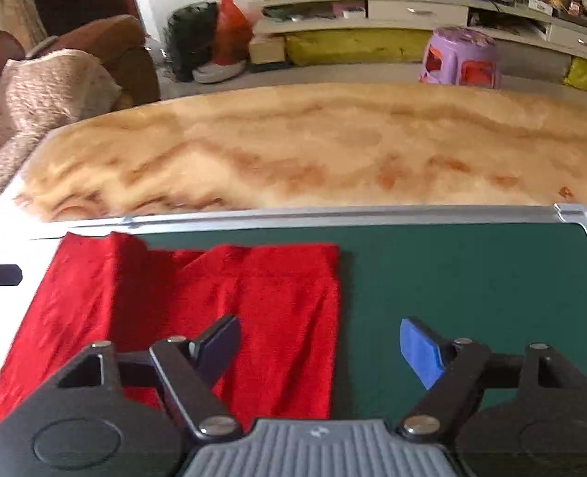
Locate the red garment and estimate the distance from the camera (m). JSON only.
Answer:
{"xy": [248, 303], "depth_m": 0.240}

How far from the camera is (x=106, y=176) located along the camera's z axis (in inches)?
15.98

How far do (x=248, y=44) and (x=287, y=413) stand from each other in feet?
5.886

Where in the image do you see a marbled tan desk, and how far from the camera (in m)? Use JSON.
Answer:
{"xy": [342, 145], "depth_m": 0.364}

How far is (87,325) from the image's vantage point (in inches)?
9.64

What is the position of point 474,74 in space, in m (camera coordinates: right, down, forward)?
(0.671, -0.632, 1.070)

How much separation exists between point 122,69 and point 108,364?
137.1 cm

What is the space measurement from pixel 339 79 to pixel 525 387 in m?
1.588

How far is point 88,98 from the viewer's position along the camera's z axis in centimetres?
93.6

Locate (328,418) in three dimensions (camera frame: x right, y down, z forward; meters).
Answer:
(0.020, 0.108, 0.187)

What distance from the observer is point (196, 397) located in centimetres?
6.7

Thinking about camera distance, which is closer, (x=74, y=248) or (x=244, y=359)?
(x=244, y=359)

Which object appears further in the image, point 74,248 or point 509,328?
point 74,248

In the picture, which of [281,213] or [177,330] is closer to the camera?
[177,330]

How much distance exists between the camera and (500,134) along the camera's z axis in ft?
1.142

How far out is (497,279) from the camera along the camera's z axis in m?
0.223

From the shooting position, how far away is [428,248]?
9.85 inches

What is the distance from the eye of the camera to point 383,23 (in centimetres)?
134.1

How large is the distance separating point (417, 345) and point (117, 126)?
55.7 centimetres

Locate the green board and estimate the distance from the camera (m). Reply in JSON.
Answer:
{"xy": [481, 275], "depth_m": 0.227}
